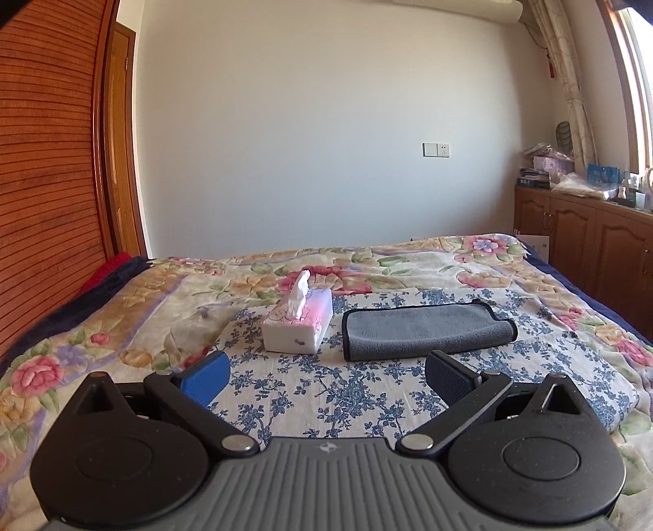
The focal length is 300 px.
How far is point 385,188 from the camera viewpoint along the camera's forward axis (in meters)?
1.691

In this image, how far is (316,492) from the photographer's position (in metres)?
0.046

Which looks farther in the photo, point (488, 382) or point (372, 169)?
point (372, 169)

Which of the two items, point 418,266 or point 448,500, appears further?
point 418,266

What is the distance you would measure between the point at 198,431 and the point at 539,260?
1.119 metres

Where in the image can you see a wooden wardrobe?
(44, 163)

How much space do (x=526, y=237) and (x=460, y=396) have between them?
70.17 inches

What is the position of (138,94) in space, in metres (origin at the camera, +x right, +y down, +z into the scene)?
(-1.263, -1.241, 1.421)

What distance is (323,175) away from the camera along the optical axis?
1.666 metres

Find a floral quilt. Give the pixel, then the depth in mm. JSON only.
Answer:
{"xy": [122, 310], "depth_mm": 611}

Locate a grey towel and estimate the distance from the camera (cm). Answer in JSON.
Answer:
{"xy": [424, 330], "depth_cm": 50.0}

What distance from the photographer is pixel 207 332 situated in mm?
595

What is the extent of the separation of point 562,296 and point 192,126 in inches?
77.39

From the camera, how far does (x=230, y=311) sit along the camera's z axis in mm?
676

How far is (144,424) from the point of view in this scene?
60mm

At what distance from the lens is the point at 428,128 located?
1.562 m

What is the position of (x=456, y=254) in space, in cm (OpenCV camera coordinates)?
(43.1, -9.8, 97.1)

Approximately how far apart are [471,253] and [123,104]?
6.840ft

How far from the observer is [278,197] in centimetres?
170.6

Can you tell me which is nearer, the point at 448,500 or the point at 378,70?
the point at 448,500

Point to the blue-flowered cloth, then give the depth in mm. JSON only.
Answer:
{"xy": [326, 392], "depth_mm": 377}
